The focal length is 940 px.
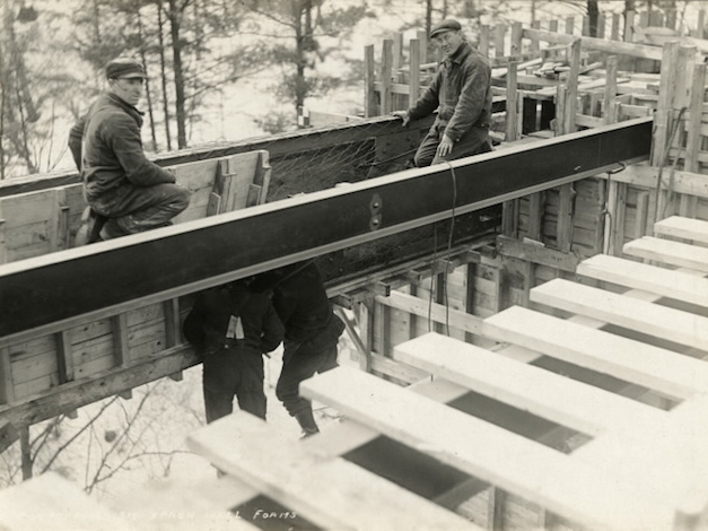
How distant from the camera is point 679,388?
2.92 meters

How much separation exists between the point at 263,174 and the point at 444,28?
7.76 feet

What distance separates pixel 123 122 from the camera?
6.95 m

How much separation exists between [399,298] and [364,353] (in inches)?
44.5

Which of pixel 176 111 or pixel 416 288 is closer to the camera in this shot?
pixel 416 288

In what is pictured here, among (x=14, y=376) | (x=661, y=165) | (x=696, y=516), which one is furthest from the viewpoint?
(x=661, y=165)

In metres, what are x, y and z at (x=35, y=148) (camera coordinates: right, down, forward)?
(-8.37, -3.07, 24.52)

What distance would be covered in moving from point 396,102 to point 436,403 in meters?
9.99

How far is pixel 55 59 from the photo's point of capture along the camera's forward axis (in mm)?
23945

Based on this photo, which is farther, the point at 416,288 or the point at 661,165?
the point at 416,288

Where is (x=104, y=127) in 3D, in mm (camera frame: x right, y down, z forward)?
(-1859, -1030, 6956)

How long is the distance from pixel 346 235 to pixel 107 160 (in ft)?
7.28

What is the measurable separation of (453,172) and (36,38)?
20014 millimetres

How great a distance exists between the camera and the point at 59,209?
7.64 m

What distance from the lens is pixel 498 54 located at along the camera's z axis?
45.3 ft

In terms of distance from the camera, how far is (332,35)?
26.8 m

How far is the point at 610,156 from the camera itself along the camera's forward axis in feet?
27.2

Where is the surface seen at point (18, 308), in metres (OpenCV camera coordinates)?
(-1.62, 0.21, 4.51)

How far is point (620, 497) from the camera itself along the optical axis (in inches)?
84.0

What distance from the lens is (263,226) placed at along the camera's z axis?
18.5 ft

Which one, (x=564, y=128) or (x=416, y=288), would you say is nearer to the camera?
(x=564, y=128)

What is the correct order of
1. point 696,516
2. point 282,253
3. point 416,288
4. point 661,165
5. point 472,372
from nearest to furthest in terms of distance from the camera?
point 696,516 → point 472,372 → point 282,253 → point 661,165 → point 416,288

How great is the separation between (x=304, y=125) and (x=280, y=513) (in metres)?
7.12
